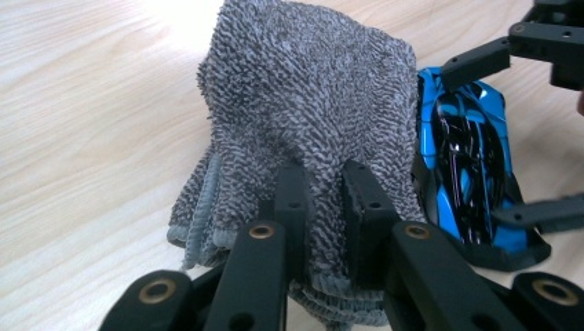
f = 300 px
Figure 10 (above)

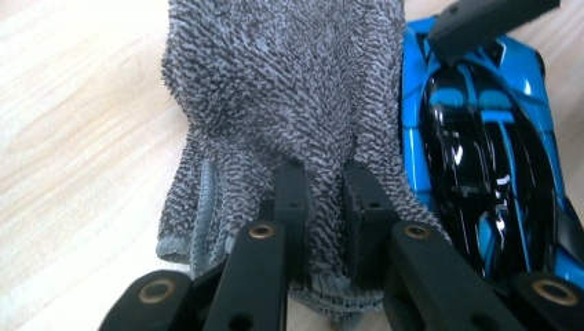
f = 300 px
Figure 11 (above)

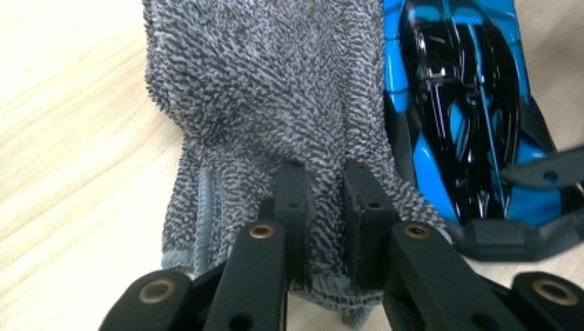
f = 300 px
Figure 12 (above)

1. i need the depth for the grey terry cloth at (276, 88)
84 millimeters
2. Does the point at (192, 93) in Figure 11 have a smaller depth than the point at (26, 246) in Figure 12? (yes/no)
yes
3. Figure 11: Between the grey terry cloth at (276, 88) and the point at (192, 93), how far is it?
23 millimeters
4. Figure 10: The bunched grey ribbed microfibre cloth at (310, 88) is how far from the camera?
87 millimeters
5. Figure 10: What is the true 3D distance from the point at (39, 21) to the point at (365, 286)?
271 millimeters
